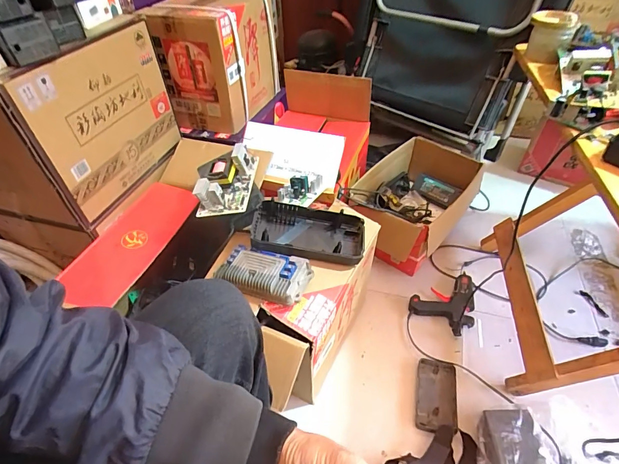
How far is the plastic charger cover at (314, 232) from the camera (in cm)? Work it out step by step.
Edges: (251, 223), (364, 244)
Real size ≈ 23.3 cm
Size in pixels = √((364 − 251)² + (244 − 223)²) = 115 px
Focal length ≈ 360 px
Depth = focal length × real size / size in pixels = 360 × 23.3 / 115 = 72.9 cm
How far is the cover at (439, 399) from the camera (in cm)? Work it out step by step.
Edges: (433, 359), (433, 432)
Real size ≈ 16.1 cm
Size in pixels = 432 − 359 = 73 px
Depth = focal length × real size / size in pixels = 360 × 16.1 / 73 = 79.4 cm
